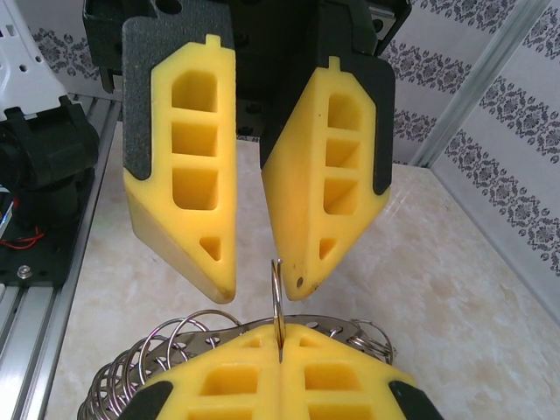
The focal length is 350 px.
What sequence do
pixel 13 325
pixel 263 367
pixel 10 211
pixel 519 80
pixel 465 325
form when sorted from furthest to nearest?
pixel 519 80 → pixel 465 325 → pixel 10 211 → pixel 13 325 → pixel 263 367

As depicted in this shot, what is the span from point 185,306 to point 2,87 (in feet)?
0.872

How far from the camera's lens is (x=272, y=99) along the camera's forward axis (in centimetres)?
13.4

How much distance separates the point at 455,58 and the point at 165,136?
82.3 centimetres

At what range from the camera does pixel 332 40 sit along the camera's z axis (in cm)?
9.8

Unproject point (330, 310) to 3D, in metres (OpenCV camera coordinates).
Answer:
(0.065, 0.124, 0.443)

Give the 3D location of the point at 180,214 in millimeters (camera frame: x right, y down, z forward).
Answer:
(-23, 0, 81)

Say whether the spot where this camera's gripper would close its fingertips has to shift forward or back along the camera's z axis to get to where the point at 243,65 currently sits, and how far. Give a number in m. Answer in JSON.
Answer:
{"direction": "forward", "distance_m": 0.026}

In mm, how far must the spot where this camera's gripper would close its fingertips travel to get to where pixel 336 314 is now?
368

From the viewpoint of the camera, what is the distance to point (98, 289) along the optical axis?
36.9cm

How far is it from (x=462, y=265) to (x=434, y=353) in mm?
217

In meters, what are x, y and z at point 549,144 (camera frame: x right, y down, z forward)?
(0.500, -0.128, 0.631)

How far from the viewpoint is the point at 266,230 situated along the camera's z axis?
1.692ft

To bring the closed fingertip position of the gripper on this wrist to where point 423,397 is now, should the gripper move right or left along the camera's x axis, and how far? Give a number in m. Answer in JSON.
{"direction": "right", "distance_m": 0.024}

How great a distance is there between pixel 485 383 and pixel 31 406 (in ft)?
1.611

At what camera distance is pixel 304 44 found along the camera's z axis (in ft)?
0.351

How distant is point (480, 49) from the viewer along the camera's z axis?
723 millimetres

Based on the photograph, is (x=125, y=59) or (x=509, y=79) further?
(x=509, y=79)

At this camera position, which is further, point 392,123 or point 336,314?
point 336,314

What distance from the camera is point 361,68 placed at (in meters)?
0.100

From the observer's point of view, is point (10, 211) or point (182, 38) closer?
point (182, 38)

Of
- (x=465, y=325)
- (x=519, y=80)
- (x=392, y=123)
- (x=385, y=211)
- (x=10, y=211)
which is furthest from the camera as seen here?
(x=519, y=80)

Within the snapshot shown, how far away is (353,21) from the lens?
0.101 meters

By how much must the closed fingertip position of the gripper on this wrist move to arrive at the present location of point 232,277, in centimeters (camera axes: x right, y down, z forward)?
(-1.2, -2.0, -0.9)

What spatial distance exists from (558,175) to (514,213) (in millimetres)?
103

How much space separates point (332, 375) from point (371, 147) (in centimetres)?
6.2

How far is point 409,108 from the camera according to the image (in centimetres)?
79.5
